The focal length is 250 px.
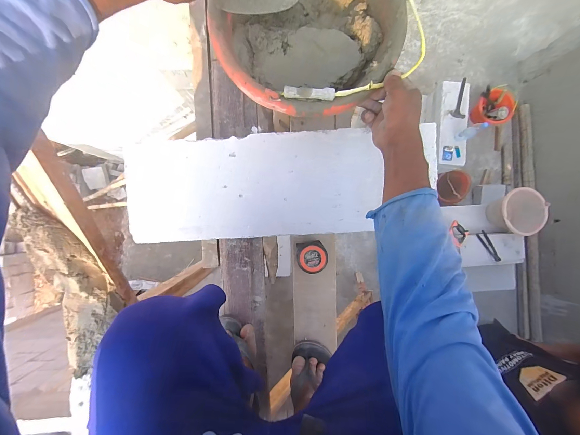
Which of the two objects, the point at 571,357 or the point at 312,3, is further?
the point at 571,357

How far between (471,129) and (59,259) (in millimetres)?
1847

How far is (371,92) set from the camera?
1.234 feet

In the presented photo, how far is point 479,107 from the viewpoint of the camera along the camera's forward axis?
5.581 ft

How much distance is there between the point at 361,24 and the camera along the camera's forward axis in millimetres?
385

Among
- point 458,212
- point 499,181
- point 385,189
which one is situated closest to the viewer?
point 385,189

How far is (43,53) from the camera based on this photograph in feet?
0.510

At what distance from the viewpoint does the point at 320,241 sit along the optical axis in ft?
1.807

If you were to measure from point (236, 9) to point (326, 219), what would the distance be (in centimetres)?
35.0

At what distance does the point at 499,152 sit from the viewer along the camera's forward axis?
1805mm

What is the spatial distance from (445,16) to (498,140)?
0.942m

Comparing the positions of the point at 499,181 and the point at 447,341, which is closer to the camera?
the point at 447,341

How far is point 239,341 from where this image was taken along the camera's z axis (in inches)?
21.70

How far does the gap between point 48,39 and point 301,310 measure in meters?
0.571

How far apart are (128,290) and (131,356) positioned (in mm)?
348

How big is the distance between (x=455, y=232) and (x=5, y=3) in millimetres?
1738

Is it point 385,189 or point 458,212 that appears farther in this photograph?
point 458,212

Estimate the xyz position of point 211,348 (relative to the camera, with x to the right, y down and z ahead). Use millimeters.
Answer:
(-102, 170, 324)

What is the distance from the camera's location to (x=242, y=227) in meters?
0.477

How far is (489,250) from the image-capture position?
1.523 m

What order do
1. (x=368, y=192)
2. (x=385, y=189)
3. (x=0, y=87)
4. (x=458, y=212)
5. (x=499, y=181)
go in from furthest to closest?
(x=499, y=181), (x=458, y=212), (x=368, y=192), (x=385, y=189), (x=0, y=87)

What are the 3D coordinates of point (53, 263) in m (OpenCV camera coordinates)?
(-0.409, 0.080, 0.431)

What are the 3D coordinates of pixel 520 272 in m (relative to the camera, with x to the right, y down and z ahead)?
(1.849, 0.440, 1.999)
